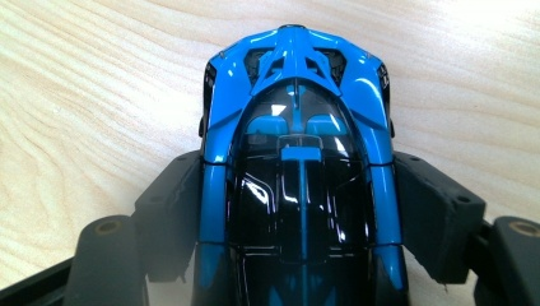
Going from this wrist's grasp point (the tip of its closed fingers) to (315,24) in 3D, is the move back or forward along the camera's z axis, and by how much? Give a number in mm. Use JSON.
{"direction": "forward", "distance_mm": 22}

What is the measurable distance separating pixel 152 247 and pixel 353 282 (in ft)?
0.17

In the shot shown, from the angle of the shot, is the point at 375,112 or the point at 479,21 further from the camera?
the point at 479,21

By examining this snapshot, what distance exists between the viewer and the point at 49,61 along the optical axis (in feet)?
0.46

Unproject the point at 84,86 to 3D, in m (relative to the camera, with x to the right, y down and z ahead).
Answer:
(-0.091, -0.033, 0.135)

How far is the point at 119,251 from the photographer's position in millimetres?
55

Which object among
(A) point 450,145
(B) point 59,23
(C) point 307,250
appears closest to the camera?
(C) point 307,250

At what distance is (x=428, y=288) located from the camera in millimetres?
89

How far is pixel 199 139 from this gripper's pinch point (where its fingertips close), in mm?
43

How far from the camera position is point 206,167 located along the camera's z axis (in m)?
0.08

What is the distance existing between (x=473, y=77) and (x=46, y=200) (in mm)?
194

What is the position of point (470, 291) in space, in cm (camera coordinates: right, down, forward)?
(6.2, 4.3, 8.5)

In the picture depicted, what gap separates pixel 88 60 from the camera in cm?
13.9

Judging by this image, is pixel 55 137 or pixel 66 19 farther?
pixel 66 19

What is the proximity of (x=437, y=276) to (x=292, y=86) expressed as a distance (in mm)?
64

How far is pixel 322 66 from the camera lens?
0.09 metres

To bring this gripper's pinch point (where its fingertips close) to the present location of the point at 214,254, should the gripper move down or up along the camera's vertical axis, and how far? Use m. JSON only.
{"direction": "down", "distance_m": 0.019}

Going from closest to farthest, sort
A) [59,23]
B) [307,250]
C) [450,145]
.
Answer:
[307,250] → [450,145] → [59,23]

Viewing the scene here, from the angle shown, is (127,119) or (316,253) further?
(127,119)

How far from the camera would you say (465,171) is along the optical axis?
10.9 centimetres

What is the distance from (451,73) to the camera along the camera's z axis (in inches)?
4.80

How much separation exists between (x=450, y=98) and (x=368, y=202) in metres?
0.07

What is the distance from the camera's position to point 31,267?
111mm

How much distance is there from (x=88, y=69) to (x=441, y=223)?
0.16 metres

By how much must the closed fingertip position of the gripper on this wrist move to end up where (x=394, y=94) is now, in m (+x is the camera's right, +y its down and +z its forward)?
(0.046, -0.034, 0.008)

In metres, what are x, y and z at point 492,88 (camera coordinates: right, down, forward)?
(0.096, -0.028, 0.118)
